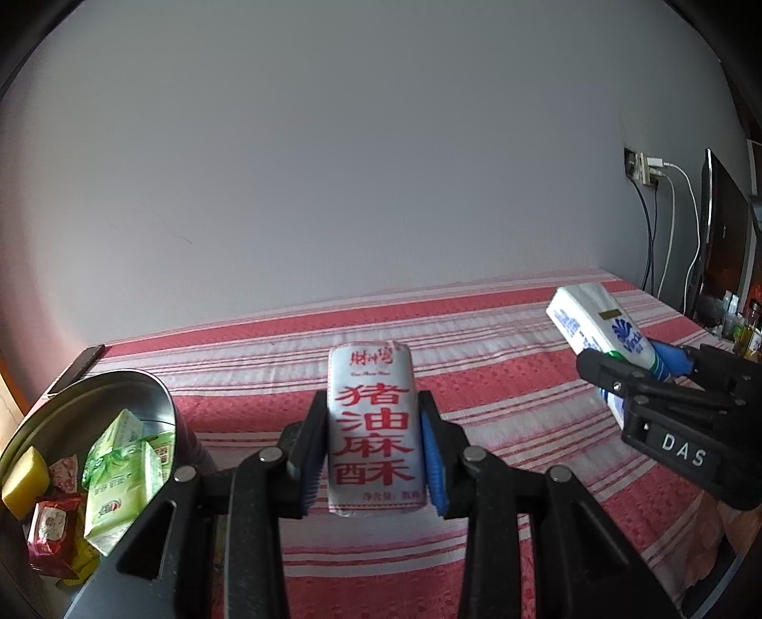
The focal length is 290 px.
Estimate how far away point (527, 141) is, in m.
0.37
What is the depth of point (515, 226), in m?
0.44
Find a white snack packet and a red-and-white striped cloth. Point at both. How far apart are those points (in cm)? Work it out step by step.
White snack packet: pixel (374, 429), depth ≈ 9.5 cm
Red-and-white striped cloth: pixel (500, 410), depth ≈ 21.3 cm
Difference in the image plane ≈ 10.8 cm
Depth difference = 21.3 − 9.5 = 11.8 cm
Distance = √(difference in the image plane² + depth difference²) = √(10.8² + 11.8²) = 16.0 cm
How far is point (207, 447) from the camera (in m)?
0.20
